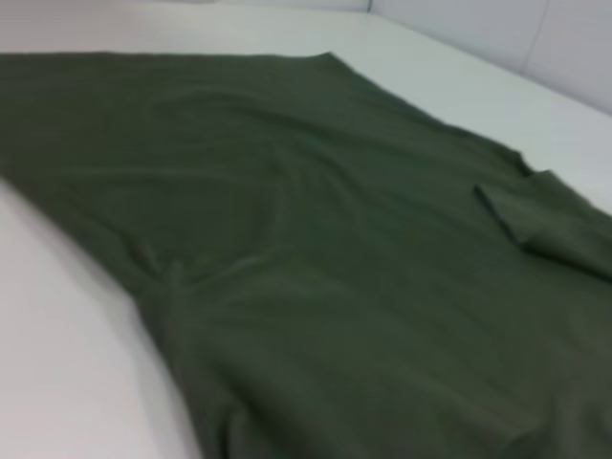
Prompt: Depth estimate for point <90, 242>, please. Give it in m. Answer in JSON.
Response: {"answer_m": 0.359}

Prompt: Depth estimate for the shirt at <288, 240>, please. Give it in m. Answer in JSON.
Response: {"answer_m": 0.408}

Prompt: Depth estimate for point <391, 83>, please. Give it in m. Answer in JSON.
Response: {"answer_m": 0.812}

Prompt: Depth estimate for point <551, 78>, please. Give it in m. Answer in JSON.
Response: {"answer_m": 0.986}

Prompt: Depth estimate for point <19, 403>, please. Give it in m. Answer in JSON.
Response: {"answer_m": 0.255}

